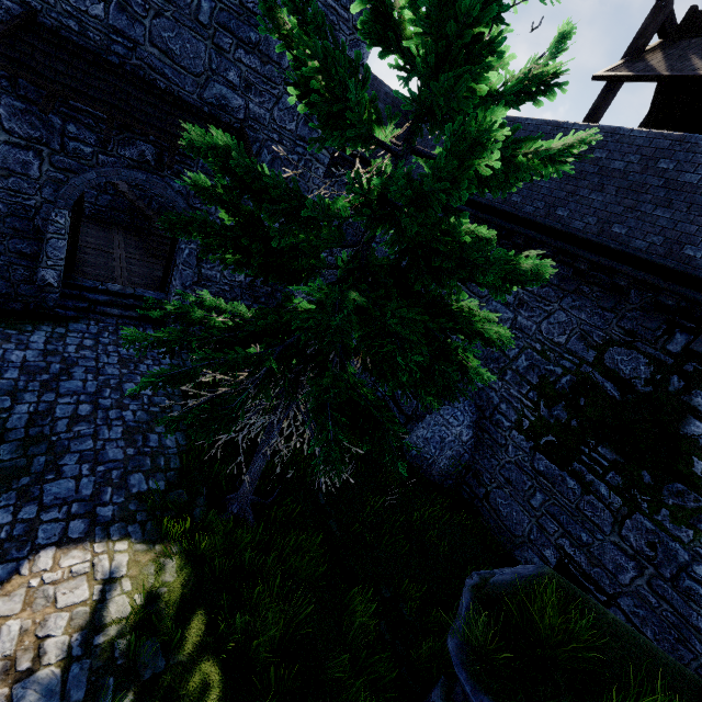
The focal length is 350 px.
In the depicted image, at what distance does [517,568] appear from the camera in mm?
6590

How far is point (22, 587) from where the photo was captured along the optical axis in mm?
4500

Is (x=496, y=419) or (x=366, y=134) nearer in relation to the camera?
(x=366, y=134)

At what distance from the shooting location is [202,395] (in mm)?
9297

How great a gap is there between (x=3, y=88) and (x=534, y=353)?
13.9 metres

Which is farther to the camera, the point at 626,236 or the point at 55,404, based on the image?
the point at 626,236

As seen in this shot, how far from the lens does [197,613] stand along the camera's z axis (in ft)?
16.6

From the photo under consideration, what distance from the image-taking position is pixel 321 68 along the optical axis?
3.15m

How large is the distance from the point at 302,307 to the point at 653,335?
8.14 metres

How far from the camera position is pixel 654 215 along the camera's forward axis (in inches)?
307

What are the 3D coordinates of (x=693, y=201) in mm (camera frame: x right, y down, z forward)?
(7145, -3121, 7316)

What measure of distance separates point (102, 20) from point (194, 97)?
6.74ft

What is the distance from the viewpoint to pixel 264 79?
9477 mm

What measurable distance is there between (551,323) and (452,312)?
22.5ft

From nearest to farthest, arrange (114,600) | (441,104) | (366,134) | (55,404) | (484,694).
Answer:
(441,104)
(366,134)
(484,694)
(114,600)
(55,404)

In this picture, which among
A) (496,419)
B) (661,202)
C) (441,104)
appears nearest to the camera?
(441,104)

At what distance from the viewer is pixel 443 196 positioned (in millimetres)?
2826

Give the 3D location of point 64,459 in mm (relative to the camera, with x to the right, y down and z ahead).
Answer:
(-5091, 1918, 6230)

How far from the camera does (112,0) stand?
7.46 m

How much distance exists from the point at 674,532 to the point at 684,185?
7.31 metres

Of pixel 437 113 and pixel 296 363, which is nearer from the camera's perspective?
pixel 437 113

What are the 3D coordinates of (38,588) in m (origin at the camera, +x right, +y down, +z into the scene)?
(-4.05, 3.08, 4.56)

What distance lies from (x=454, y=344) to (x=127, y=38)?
1010cm
